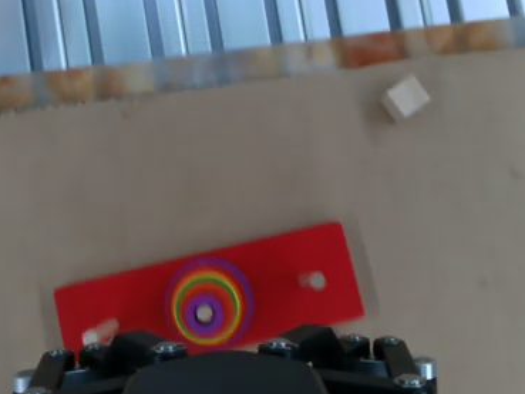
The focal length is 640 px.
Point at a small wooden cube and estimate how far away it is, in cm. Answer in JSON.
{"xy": [407, 97], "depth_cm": 39.3}
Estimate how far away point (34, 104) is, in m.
0.42
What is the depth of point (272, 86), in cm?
41.4
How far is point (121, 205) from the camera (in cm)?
40.3
